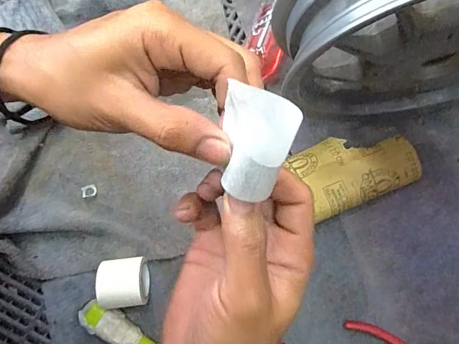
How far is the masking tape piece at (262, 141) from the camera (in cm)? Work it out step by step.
Opposite edges: (253, 86), (253, 204)
Actual size ≈ 5.4 cm
Size in the image = 204 − 86 = 118 px
Focal length ≈ 390 px
Distance = focal length × actual size ÷ size in the image = 390 × 5.4 ÷ 118 = 17.8 cm
